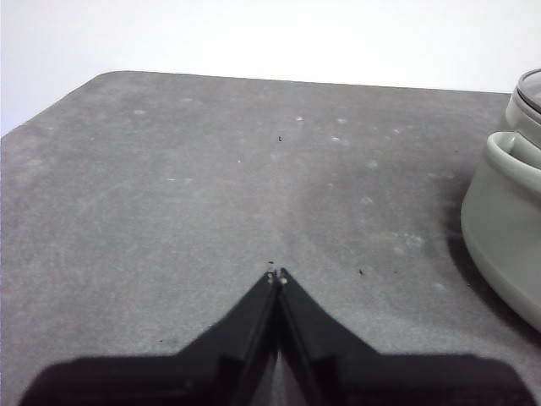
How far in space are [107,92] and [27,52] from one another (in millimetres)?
229

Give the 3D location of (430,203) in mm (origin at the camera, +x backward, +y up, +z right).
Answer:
(-399, 0, 159)

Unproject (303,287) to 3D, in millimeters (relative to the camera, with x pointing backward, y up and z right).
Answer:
(-292, -64, 21)

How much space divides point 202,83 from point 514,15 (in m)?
0.568

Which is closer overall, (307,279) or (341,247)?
(307,279)

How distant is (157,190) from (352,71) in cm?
50.6

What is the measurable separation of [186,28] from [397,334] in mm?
656

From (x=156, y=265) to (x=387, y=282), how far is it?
18.1 centimetres

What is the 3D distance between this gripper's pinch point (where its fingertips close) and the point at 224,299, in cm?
15.5

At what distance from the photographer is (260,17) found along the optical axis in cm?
69.7

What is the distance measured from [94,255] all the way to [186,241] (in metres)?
0.072

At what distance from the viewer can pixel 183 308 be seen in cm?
26.9

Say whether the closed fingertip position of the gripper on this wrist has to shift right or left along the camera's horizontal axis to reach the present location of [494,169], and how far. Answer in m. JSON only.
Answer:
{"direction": "right", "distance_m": 0.127}

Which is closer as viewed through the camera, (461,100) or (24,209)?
(24,209)

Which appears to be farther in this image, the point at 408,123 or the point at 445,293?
the point at 408,123

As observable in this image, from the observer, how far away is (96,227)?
33.7cm

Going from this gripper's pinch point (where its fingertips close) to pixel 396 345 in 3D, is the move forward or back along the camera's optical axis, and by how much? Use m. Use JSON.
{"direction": "forward", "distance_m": 0.120}

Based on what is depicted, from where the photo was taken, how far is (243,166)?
0.448 metres

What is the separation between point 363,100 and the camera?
0.673 m

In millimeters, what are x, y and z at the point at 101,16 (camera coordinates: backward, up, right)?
(-697, 339, -316)

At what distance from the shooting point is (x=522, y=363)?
0.245 m

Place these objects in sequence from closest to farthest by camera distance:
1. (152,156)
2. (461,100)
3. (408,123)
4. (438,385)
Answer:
(438,385) → (152,156) → (408,123) → (461,100)

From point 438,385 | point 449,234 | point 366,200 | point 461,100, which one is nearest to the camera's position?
point 438,385

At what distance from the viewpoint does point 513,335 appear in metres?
0.263

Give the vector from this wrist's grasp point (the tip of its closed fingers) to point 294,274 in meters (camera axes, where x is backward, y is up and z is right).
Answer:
(-0.169, -0.029, 0.014)

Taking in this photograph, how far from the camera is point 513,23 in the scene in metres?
0.683

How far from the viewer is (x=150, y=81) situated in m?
0.703
